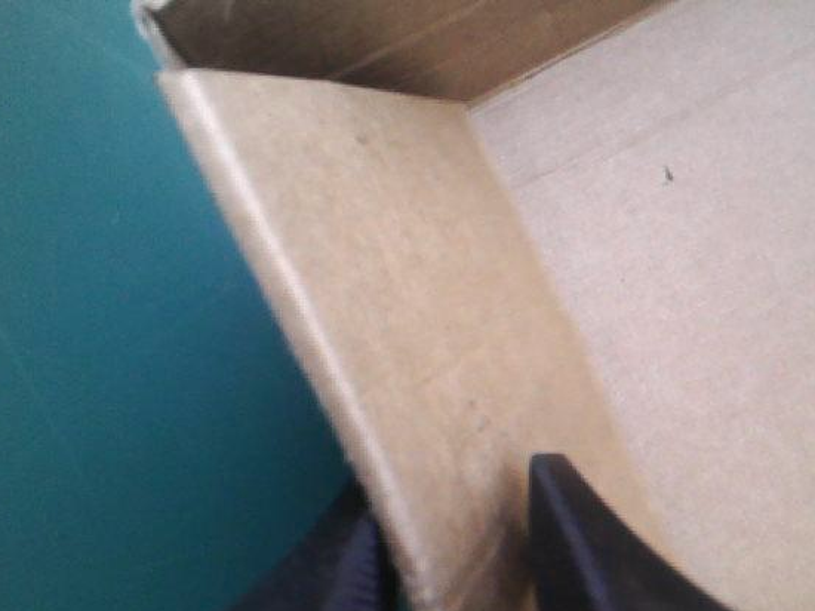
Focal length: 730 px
left or right for the box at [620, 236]
=> right
tcp to the box along the approach axis, how far
[cm]
=> around 8.0 centimeters
In its own camera frame, must the tool tip rise or drop to point straight at the box?
=> up
